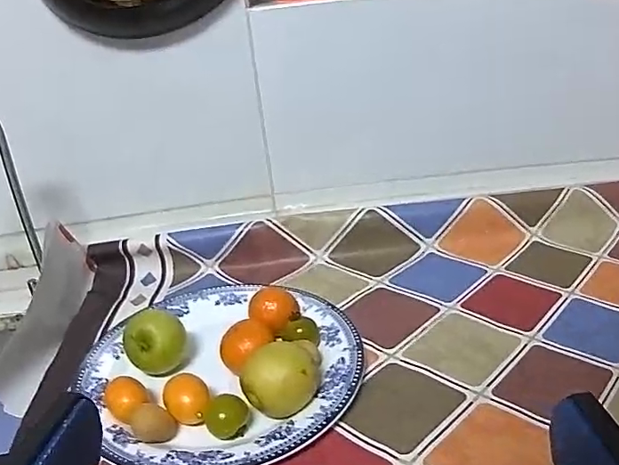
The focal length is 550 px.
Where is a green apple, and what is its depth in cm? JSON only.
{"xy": [156, 341], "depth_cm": 38.0}
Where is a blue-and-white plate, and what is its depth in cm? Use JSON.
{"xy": [190, 458], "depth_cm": 30.9}
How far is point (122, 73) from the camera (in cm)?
48.2
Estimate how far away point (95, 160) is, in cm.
51.8
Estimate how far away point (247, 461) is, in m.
0.30
